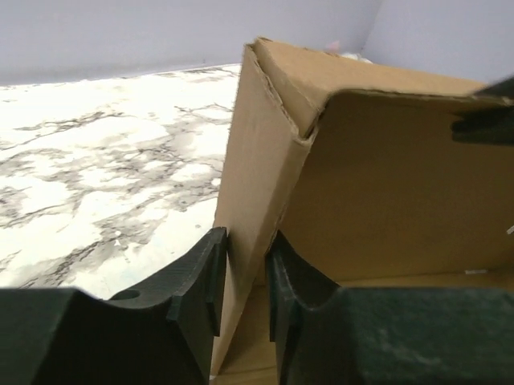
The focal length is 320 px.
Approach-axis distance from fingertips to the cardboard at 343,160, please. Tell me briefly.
0.044 m.

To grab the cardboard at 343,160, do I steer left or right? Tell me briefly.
The cardboard at 343,160? right.

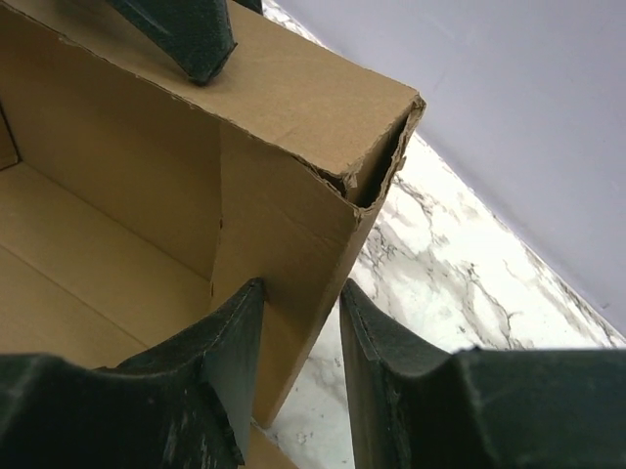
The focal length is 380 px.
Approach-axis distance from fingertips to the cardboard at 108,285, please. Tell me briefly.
0.051 m.

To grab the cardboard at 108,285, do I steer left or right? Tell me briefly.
The cardboard at 108,285? left.

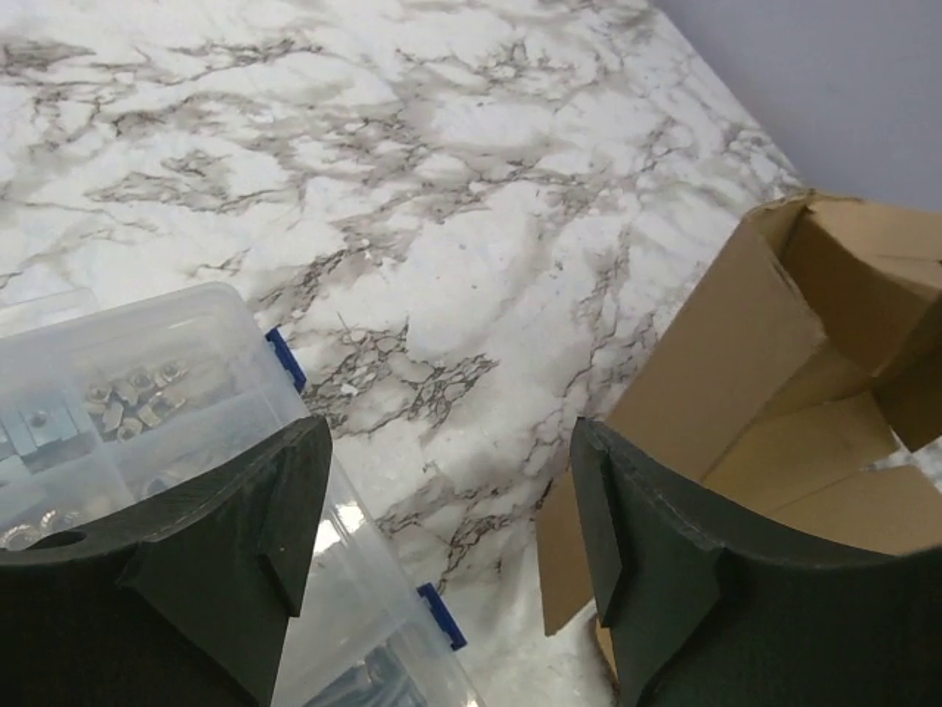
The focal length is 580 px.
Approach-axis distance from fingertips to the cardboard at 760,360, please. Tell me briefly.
0.030 m.

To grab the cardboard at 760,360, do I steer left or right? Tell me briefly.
The cardboard at 760,360? right.

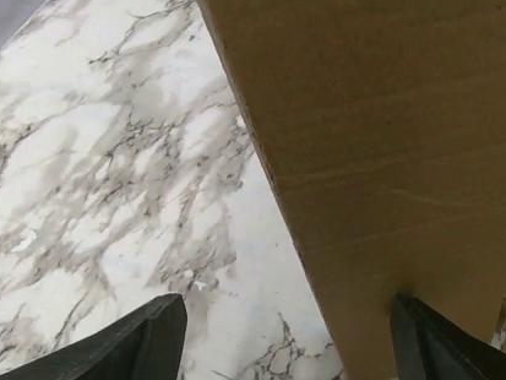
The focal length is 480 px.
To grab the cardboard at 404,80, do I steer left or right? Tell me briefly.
The cardboard at 404,80? right.

